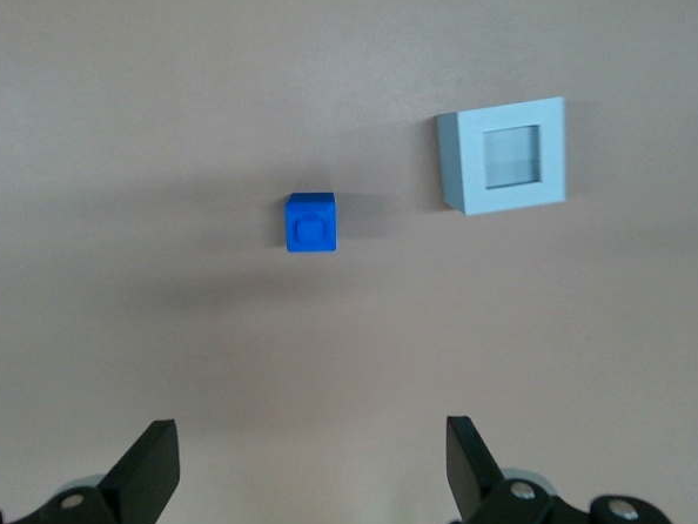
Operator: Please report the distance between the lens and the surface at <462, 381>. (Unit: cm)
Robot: 53.8
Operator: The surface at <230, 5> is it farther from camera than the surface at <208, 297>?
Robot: no
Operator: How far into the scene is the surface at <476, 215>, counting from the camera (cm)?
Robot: 48.7
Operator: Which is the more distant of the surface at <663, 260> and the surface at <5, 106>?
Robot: surface at <663, 260>
